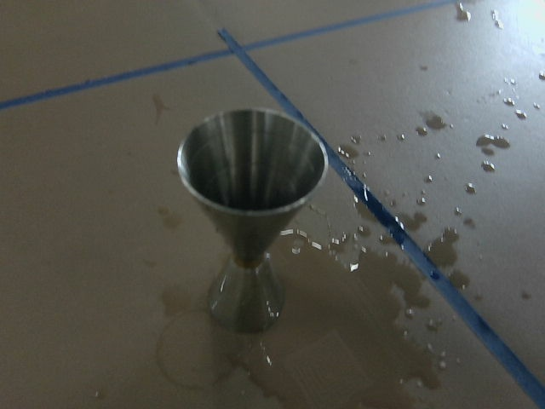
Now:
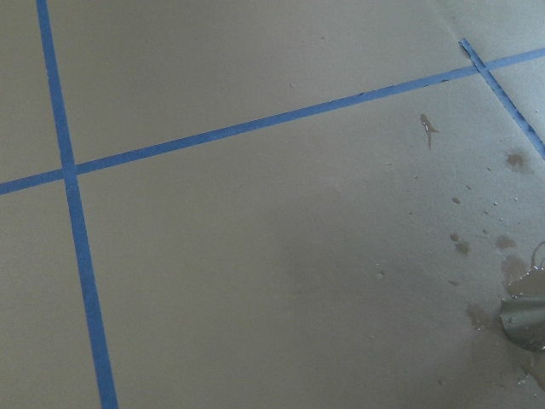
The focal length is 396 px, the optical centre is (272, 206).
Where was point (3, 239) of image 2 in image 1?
out of view
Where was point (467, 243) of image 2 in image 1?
[179, 215]
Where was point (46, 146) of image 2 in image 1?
out of view
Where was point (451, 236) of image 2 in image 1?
[159, 210]
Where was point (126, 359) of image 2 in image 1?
out of view
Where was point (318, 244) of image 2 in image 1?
out of view
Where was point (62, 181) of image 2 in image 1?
out of view
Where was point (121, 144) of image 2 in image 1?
out of view
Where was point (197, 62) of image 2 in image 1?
out of view
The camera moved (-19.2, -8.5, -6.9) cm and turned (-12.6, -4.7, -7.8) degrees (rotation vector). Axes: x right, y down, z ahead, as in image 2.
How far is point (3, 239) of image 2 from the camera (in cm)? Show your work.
Same point in image 1: out of view, so can't triangulate
Estimated depth ~ 29.5 cm
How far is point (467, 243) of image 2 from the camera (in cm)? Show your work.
Same point in image 1: (179, 215)
Lens distortion: small
With the camera's turn undone = (179, 215) rotated by (12.6, 4.7, 7.8) degrees = (217, 117)
Disparity in x = 217 - 467 = -250 px
Pixels from centre = 217 - 272 = -55 px
Depth = (focal length * move right - pixels from centre * move ahead) / disparity = (396 * (-19.2) - (-55) * (-6.9)) / (-250) = (-7603.2 - 379.5) / (-250) = -7982.7 / (-250) = 31.9 cm
